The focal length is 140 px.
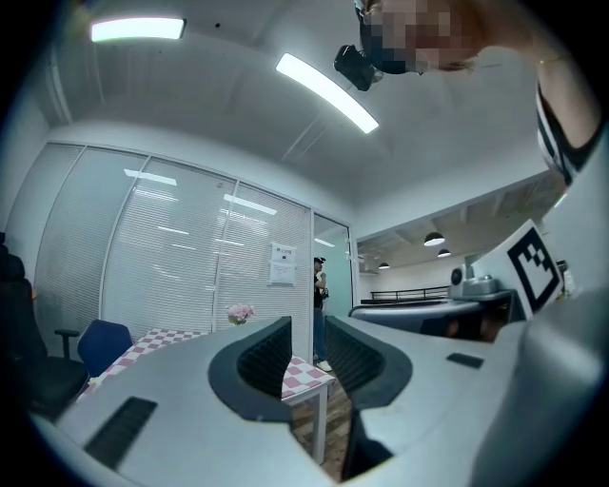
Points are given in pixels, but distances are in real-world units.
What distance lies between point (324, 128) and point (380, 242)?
4.91m

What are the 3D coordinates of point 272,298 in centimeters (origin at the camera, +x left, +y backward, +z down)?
(36.2, -147.5, 55.7)

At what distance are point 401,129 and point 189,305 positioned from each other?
3.86 m

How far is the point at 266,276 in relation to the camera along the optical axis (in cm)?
149.6

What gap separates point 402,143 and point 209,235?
337.9 centimetres

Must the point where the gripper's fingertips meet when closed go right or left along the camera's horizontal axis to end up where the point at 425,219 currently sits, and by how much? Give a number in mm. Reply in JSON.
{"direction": "right", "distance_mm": 1786}

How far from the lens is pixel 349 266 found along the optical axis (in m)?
2.46

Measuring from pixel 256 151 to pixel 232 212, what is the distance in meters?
1.04

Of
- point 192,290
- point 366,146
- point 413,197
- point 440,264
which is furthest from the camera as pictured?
point 440,264

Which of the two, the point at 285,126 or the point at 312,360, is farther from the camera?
the point at 285,126

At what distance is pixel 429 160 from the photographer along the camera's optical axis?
1639 millimetres

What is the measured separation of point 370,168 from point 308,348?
3.33 m

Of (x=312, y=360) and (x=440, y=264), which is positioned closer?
(x=312, y=360)

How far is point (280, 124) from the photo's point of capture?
6.113 feet

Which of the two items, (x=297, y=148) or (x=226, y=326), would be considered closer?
(x=226, y=326)

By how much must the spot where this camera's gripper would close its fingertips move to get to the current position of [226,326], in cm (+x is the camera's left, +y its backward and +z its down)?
(74.4, -102.5, 69.2)

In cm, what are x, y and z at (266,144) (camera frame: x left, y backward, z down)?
(60.5, -189.6, -158.3)

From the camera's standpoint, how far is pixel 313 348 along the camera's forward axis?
1770 mm

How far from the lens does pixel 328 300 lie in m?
2.04

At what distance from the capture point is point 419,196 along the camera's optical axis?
1782mm

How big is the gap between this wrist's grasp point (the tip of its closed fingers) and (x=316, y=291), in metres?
1.91

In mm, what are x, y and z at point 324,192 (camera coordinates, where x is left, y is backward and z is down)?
(-326, -2399, -944)

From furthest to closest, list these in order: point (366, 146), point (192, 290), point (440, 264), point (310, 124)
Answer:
point (440, 264), point (366, 146), point (310, 124), point (192, 290)

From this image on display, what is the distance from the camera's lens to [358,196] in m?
2.80

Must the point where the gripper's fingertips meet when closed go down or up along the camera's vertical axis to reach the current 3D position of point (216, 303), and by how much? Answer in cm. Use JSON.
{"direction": "down", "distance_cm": 46.4}

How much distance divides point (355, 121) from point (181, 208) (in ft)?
6.64

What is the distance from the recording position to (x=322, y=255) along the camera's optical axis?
213.0 centimetres
